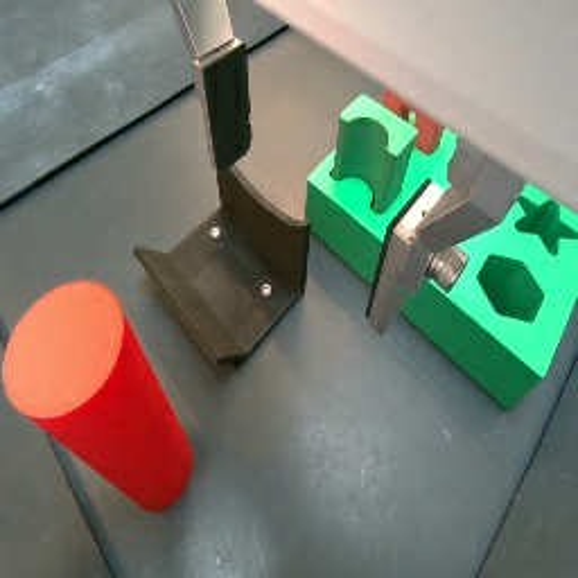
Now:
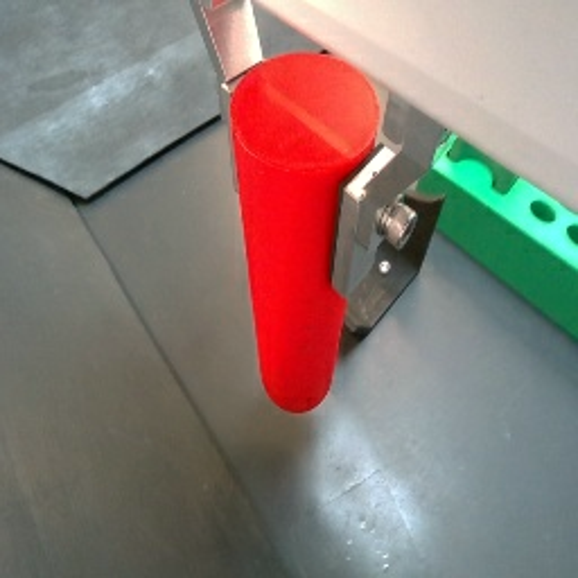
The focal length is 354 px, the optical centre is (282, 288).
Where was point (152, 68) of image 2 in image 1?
[41, 83]
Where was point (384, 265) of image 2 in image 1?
[267, 287]
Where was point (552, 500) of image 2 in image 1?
[403, 519]
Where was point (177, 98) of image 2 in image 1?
[71, 114]
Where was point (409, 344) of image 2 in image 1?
[286, 368]
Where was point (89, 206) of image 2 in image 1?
out of view
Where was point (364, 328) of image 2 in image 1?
[240, 355]
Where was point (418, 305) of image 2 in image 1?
[300, 327]
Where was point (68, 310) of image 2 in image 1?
out of view
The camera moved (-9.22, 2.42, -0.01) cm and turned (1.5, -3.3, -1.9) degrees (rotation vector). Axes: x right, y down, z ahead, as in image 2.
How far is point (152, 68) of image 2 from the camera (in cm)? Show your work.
Match in image 1: (41, 83)
Lens distortion: small, but non-square pixels can throw off triangulation
Estimated depth ≈ 42.3 cm
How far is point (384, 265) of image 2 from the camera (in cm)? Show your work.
Match in image 1: (267, 287)
Lens distortion: small
Corrected for the turn = (267, 287) rotated by (-1.5, 3.3, 1.9) degrees = (287, 296)
Disparity in x = 287 − 384 = -97 px
Pixels from centre = 287 − 282 = 5 px
Depth = (focal length × move right − pixels from centre × move ahead) ÷ disparity = (354 × (-9.22) − 5 × (-0.01)) ÷ (-97) = (-3263.88 − (-0.05)) ÷ (-97) = -3263.83 ÷ (-97) = 33.6 cm
